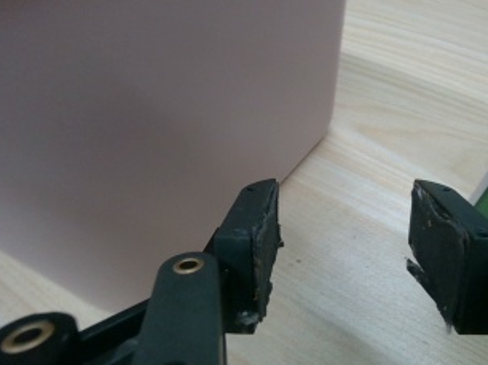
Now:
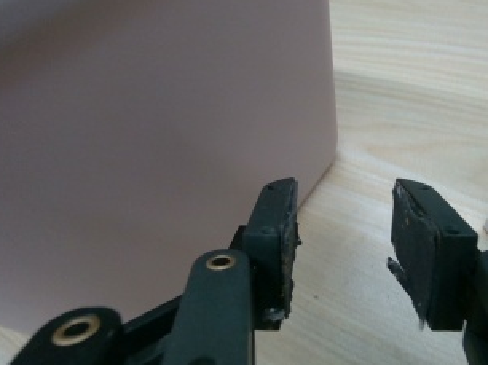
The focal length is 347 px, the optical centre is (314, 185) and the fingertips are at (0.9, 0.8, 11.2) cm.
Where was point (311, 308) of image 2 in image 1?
[293, 271]
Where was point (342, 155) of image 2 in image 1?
[333, 131]
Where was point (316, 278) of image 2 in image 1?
[300, 244]
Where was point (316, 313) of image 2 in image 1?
[298, 276]
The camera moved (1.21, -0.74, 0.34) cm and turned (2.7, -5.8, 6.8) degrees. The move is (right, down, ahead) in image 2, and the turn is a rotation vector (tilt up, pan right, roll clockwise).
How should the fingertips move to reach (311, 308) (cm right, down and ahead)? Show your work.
Same point in image 1: (293, 271)
Lens distortion: small
With the camera's turn undone = (293, 271) rotated by (-2.7, 5.8, -6.8) degrees = (339, 288)
Shift in x = 339 − 311 = 28 px
Pixels from centre = 339 − 314 = 25 px
Depth = (focal length × move right − pixels from centre × move ahead) ÷ shift = (347 × 1.21 − 25 × 0.34) ÷ 28 = (419.87 − 8.5) ÷ 28 = 411.37 ÷ 28 = 14.7 cm
Right of the camera = (x − centre x) × depth ÷ focal length = (311 − 314) × 14.7 ÷ 347 = -0.1 cm
Down from the camera = (y − centre y) × depth ÷ focal length = (308 − 185) × 14.7 ÷ 347 = 5.2 cm
Offset = (right, down, depth) − fingertips = (-0.1, 5.2, 14.7) − (0.9, 0.8, 11.2) = (-1.0, 4.4, 3.5) cm
Would closing now pinch that exact spot? no
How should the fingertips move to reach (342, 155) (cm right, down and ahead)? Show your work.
Same point in image 1: (333, 131)
Lens distortion: small
With the camera's turn undone = (333, 131) rotated by (-2.7, 5.8, -6.8) degrees = (363, 143)
Shift in x = 363 − 342 = 21 px
Pixels from centre = 363 − 314 = 49 px
Depth = (focal length × move right − pixels from centre × move ahead) ÷ shift = (347 × 1.21 − 49 × 0.34) ÷ 21 = (419.87 − 16.66) ÷ 21 = 403.21 ÷ 21 = 19.2 cm
Right of the camera = (x − centre x) × depth ÷ focal length = (342 − 314) × 19.2 ÷ 347 = 1.5 cm
Down from the camera = (y − centre y) × depth ÷ focal length = (155 − 185) × 19.2 ÷ 347 = -1.7 cm
Offset = (right, down, depth) − fingertips = (1.5, -1.7, 19.2) − (0.9, 0.8, 11.2) = (0.6, -2.5, 8.0) cm
Would closing now pinch that exact spot? no
